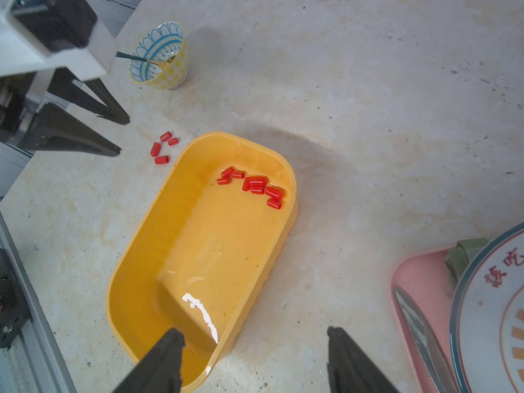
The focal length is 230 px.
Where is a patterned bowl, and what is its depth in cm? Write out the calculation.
Location: (163, 43)
Endpoints: (158, 26), (158, 89)
Apparent span = 89 - 26 = 63 px
Physical span ≈ 11.9 cm
Depth = focal length · physical span / apparent span = 230 · 11.9 / 63 = 43.4 cm
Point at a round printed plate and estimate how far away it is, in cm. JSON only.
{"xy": [518, 306], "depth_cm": 17.4}
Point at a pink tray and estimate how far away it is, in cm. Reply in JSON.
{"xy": [419, 275], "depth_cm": 21.4}
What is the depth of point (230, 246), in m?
0.298
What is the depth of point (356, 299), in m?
0.232
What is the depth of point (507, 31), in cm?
25.5
